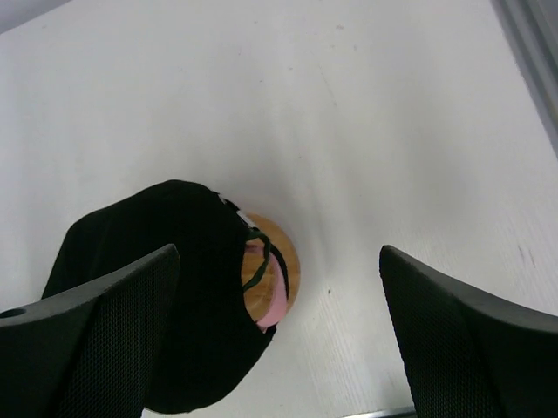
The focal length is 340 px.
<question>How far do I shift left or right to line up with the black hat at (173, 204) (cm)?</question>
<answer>Just about 7.8 centimeters to the left.</answer>
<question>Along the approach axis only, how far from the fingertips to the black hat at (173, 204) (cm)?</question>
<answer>Looks like 7.7 centimeters.</answer>
